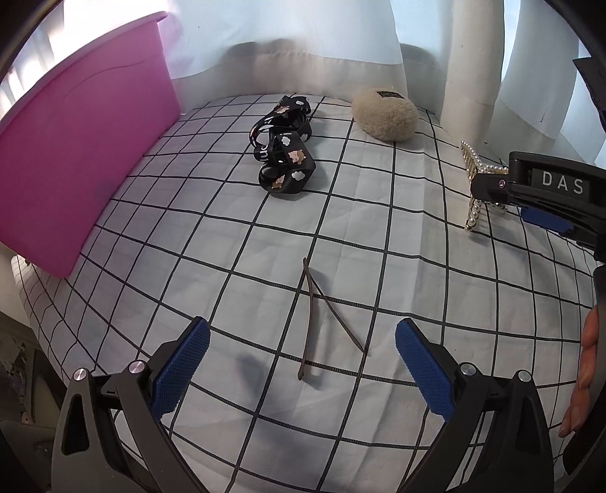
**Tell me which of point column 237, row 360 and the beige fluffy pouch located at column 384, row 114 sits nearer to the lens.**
Point column 237, row 360.

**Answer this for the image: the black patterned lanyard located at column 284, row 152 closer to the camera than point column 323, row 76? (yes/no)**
Yes.

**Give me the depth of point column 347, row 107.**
Approx. 23.6 cm.

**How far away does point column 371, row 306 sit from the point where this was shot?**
Approx. 12.8 cm.

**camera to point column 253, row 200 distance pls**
Approx. 17.4 cm.

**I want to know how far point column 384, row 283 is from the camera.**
Approx. 13.3 cm.

